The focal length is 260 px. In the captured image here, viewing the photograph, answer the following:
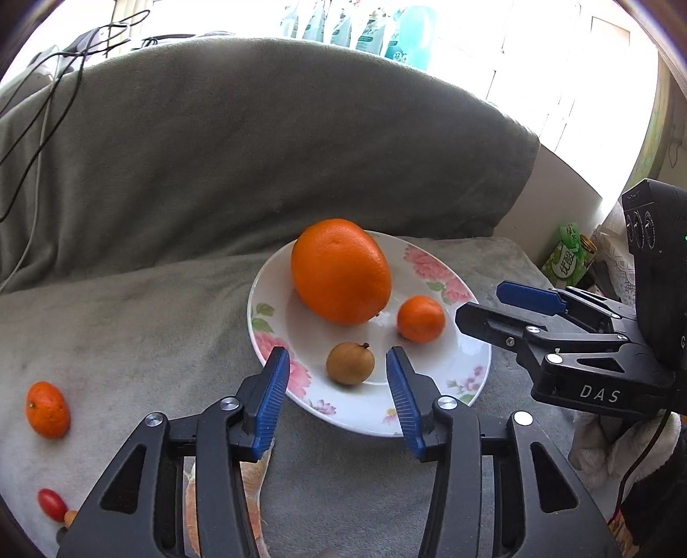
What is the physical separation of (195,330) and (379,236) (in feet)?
0.58

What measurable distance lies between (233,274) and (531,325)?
21.8 cm

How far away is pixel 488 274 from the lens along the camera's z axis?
0.962 feet

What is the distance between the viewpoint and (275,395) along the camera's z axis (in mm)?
90

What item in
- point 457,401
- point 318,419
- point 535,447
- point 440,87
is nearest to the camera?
point 535,447

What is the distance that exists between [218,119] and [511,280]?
1.225 ft

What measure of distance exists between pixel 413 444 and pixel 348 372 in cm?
8.6

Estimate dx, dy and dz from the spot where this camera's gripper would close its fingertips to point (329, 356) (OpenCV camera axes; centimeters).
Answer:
(-0.5, 0.8, 2.6)

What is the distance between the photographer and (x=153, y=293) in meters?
0.18

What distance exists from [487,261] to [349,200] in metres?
0.20

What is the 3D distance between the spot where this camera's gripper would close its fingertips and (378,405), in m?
0.05

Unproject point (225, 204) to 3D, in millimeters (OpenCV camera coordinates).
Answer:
(-105, -76, 223)

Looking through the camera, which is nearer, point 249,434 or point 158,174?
point 249,434

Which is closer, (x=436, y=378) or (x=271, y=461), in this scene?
(x=271, y=461)

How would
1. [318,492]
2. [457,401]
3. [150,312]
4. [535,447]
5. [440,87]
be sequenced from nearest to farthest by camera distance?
[535,447]
[457,401]
[318,492]
[150,312]
[440,87]

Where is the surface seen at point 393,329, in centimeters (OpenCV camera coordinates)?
(4.4, 3.5, 20.5)

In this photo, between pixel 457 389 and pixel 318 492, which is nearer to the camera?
pixel 318 492

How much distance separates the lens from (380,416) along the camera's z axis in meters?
0.13

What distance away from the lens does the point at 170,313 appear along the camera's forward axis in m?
0.17

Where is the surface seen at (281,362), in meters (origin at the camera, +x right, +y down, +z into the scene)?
(-0.024, 0.032, 0.105)

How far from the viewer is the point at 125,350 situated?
0.462 ft

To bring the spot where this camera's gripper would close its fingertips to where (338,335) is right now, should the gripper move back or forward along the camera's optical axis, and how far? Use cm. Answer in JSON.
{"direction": "forward", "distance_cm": 6.0}

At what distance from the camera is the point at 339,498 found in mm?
113

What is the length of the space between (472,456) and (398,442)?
10.8 centimetres

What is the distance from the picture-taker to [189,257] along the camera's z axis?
23.8 centimetres

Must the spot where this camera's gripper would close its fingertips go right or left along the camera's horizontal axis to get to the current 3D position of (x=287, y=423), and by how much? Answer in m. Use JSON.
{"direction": "left", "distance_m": 0.030}

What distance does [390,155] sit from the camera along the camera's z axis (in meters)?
0.24
